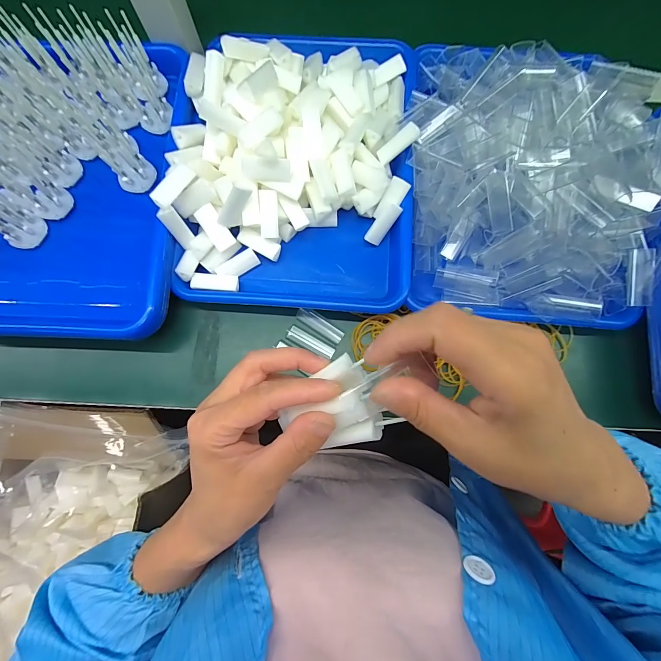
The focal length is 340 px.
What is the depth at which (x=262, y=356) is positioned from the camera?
21.0cm

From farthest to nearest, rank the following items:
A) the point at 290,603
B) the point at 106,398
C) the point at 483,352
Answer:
1. the point at 106,398
2. the point at 290,603
3. the point at 483,352

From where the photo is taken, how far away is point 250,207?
333mm

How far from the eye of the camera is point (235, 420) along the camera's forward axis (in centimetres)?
18.7

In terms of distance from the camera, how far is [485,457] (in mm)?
161

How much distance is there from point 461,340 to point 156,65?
453 mm

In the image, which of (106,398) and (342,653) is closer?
(342,653)

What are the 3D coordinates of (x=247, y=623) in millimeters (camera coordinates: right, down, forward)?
(-48, 168, 193)

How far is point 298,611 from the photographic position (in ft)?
0.658

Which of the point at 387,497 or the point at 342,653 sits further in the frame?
the point at 387,497

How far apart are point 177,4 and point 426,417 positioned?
476 mm

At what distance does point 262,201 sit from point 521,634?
0.374m

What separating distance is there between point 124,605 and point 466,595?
0.229 meters

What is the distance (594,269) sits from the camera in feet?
1.070

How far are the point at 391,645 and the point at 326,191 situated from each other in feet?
1.124

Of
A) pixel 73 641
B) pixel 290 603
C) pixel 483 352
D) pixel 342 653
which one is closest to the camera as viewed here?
pixel 483 352

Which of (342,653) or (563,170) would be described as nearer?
(342,653)

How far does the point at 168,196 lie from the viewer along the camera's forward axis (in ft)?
1.028

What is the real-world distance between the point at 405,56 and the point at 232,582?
1.738ft

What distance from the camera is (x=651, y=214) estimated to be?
31.5 cm

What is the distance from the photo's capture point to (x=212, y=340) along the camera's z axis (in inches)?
14.14

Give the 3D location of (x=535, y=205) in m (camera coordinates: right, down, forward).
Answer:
(0.193, -0.118, 0.318)

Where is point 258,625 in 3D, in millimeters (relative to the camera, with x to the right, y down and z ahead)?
(-41, 169, 194)
